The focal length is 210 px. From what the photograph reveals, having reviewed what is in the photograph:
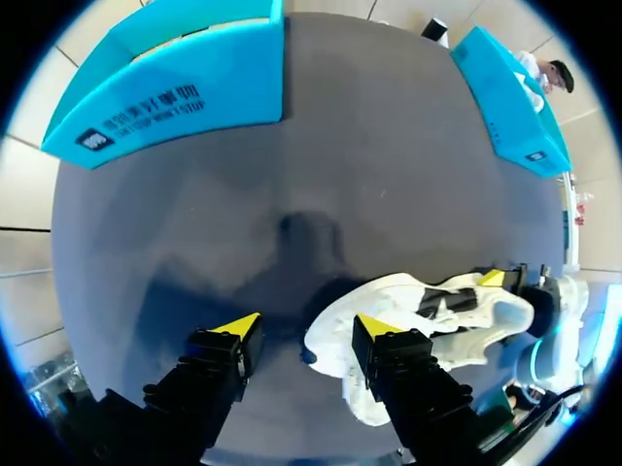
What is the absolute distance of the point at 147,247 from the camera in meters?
0.20

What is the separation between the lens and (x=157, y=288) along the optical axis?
0.677 feet

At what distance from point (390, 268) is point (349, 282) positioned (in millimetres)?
53

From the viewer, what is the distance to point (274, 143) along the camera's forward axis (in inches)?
8.65

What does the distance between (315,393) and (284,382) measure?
4.7cm

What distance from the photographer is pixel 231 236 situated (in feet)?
0.71

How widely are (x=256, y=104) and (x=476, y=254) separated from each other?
370 mm

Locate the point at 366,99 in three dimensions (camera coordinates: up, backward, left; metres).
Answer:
(0.192, -0.231, -0.080)

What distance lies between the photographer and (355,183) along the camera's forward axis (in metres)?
0.23

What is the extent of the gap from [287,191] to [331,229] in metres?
0.07

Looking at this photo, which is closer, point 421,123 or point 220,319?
point 220,319

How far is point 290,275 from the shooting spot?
0.728ft

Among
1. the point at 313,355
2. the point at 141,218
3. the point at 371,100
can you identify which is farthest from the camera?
the point at 371,100

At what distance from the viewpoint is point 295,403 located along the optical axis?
0.722 ft

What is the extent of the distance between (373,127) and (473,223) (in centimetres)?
21.2

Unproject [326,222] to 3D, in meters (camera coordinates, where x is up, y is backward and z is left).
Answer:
(0.016, -0.225, -0.018)

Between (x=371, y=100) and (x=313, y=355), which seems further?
(x=371, y=100)

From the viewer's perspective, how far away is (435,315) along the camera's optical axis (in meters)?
0.17

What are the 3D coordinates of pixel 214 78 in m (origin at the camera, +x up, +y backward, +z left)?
(0.140, -0.125, 0.084)

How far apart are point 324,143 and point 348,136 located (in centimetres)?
3.3

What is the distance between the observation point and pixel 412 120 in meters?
0.24

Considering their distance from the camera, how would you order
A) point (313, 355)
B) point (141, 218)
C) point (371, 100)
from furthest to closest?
1. point (371, 100)
2. point (141, 218)
3. point (313, 355)

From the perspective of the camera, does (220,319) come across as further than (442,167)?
No
